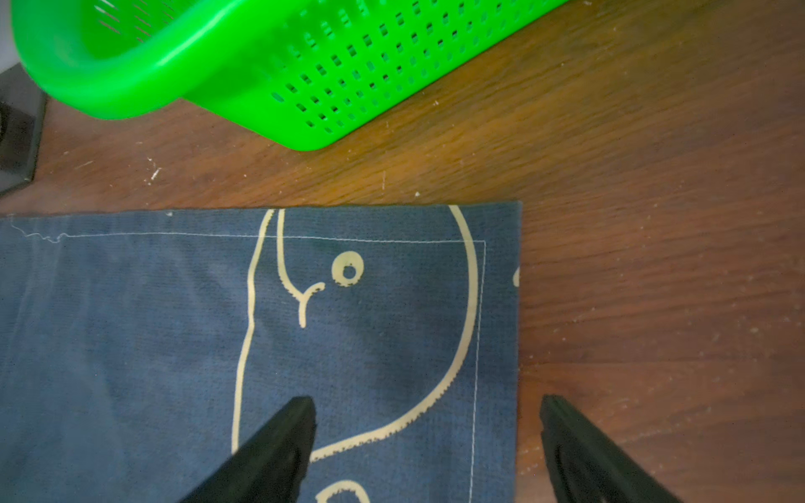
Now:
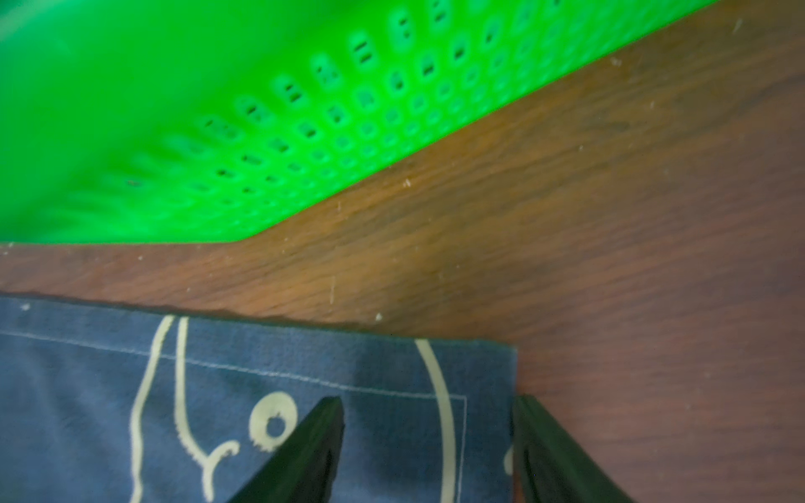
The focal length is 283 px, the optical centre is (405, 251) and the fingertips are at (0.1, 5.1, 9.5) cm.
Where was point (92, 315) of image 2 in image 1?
[216, 215]
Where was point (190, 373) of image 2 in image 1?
[288, 244]
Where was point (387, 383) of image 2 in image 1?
[429, 236]
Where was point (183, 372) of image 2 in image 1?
[282, 245]
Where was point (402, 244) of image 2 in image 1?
[433, 144]
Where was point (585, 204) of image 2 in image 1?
[565, 102]
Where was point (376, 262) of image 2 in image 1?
[415, 158]
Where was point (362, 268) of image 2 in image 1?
[405, 163]
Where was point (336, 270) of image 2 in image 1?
[386, 166]
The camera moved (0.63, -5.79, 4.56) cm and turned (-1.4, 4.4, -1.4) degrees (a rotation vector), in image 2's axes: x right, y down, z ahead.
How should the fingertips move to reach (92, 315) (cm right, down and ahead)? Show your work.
In image 1: (216, 215)
Lens distortion: small
With the camera's turn undone = (216, 215) rotated by (1.4, -4.4, 1.4) degrees = (183, 201)
Parallax in y = 201 - 315 = -114 px
Pixels from centre = 201 - 251 = -50 px
Depth = (focal length · move down - pixels from centre · move ahead) / parallax = (283 · (-5.79) - (-50) · 4.56) / (-114) = (-1638.57 - (-228)) / (-114) = -1410.57 / (-114) = 12.4 cm
Right of the camera ≈ -13.8 cm
Down from the camera ≈ 2.6 cm
From the fingertips = (right, down, depth) - fingertips = (-13.8, 2.6, 12.4) - (0.1, 5.1, 9.5) = (-13.9, -2.5, 2.9) cm
Would the fingertips close on that exact spot? no
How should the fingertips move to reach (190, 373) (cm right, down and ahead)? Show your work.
In image 1: (288, 244)
Lens distortion: small
With the camera's turn undone = (288, 244) rotated by (1.4, -4.4, 1.4) degrees = (262, 233)
Parallax in y = 233 - 373 = -140 px
Pixels from centre = 233 - 251 = -18 px
Depth = (focal length · move down - pixels from centre · move ahead) / parallax = (283 · (-5.79) - (-18) · 4.56) / (-140) = (-1638.57 - (-82.08)) / (-140) = -1556.49 / (-140) = 11.1 cm
Right of the camera ≈ -8.5 cm
Down from the camera ≈ 4.5 cm
From the fingertips = (right, down, depth) - fingertips = (-8.5, 4.5, 11.1) - (0.1, 5.1, 9.5) = (-8.6, -0.6, 1.6) cm
Would the fingertips close on that exact spot? no
